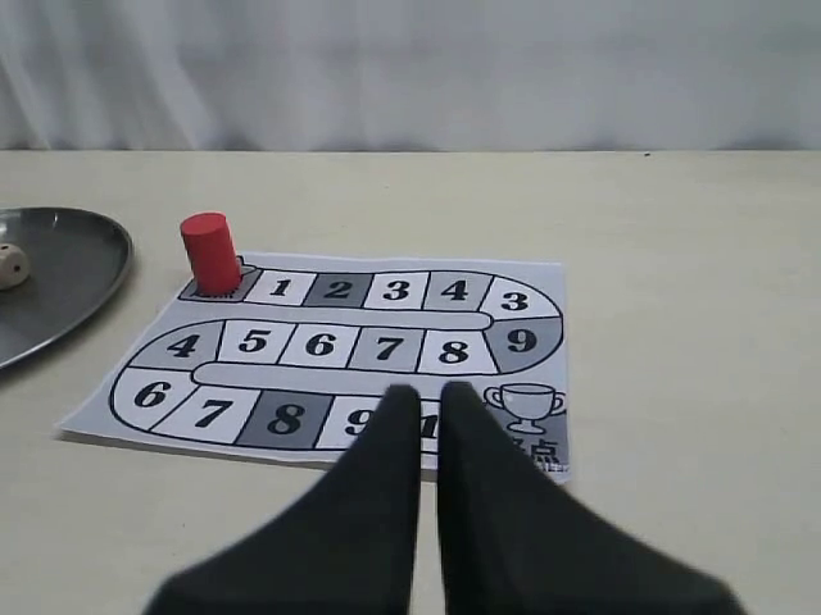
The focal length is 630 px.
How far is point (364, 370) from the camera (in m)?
0.410
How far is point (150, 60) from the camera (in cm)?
70.3
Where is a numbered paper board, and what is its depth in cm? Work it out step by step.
Position in the image: (277, 368)
Opposite edges: (136, 342), (566, 373)
Size in pixels = √((566 − 136)² + (373 − 342)²) = 431 px
Actual size ≈ 29.5 cm
Distance from the camera = focal length × actual size / size in pixels = 630 × 29.5 / 431 = 43.1 cm
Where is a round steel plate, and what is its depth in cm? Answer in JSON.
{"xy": [81, 253], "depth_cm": 54.8}
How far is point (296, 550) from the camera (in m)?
0.062
